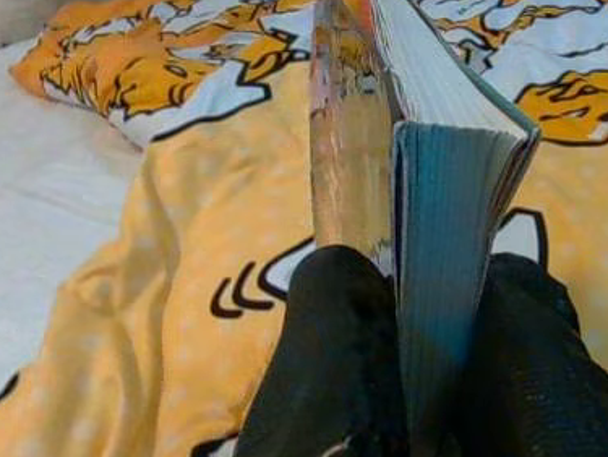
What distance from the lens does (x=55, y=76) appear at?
0.860m

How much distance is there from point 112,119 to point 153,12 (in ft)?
1.759

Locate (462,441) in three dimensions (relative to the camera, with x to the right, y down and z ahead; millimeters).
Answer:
(17, 23, 69)

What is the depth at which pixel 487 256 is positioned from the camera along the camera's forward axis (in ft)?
0.226

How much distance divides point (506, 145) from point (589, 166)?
400 millimetres

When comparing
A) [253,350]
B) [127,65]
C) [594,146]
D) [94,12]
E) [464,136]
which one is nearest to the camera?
[464,136]

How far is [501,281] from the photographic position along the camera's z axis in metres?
0.075

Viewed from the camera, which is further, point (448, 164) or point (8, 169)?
point (8, 169)

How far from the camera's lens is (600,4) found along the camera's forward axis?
66.4 centimetres

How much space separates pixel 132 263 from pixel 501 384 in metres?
0.378

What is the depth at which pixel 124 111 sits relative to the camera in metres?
0.648

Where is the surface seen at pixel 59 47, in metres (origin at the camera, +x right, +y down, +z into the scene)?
(-0.385, -0.286, 1.073)

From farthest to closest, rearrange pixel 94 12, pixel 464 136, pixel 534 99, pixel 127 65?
pixel 94 12 → pixel 127 65 → pixel 534 99 → pixel 464 136

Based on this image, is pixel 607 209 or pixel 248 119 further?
pixel 248 119

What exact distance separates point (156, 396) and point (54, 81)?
63.6cm

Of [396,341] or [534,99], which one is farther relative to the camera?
[534,99]

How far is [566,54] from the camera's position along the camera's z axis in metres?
0.585

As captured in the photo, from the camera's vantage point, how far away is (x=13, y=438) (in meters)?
0.332

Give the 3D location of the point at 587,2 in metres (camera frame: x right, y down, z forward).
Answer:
(0.306, -0.245, 0.682)

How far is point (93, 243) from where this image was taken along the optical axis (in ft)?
1.786

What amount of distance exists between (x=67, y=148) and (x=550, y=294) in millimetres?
734

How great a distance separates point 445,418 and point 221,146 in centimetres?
42.5

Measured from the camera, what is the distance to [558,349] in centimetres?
6.4
